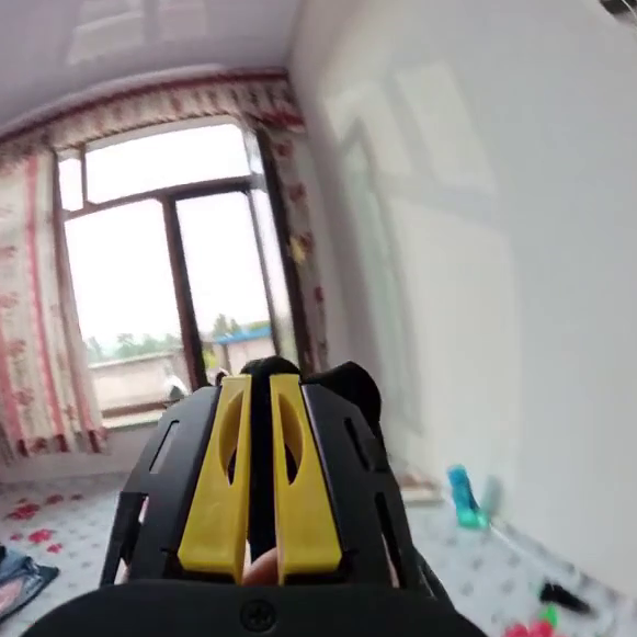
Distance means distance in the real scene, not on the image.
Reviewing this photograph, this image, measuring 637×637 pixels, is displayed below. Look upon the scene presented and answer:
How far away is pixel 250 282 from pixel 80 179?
1.402 m

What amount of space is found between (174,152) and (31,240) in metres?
1.109

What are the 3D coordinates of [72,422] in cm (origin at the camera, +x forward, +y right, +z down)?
(132.5, -140.2, 55.4)

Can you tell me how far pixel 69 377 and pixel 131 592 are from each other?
192.4 centimetres

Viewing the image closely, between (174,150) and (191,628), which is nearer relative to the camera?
(191,628)

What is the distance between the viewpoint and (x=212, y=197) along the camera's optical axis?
197.2 cm

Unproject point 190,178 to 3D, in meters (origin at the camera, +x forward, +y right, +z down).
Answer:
(1.893, -0.809, -0.983)

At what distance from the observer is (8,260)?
4.171ft

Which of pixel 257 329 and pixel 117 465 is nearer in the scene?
pixel 117 465

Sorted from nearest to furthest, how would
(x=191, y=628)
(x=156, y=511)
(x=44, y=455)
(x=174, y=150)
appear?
(x=191, y=628), (x=156, y=511), (x=44, y=455), (x=174, y=150)

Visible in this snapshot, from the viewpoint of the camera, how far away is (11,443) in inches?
45.05

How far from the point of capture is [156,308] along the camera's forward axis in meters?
1.784

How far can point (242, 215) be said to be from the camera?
2.038 metres

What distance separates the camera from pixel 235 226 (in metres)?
2.020

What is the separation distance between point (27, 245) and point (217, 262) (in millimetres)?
1246

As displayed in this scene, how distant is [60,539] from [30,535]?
0.661 feet

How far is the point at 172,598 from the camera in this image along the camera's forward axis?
0.112 ft

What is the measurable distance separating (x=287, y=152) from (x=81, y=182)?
1375 millimetres

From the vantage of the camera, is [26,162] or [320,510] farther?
[26,162]

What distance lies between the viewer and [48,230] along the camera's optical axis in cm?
137.7

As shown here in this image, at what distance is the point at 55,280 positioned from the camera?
4.520 ft

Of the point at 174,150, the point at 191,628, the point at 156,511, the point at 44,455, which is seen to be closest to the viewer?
the point at 191,628

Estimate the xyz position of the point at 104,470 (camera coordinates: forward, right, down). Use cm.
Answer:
(136.8, -124.8, 87.1)
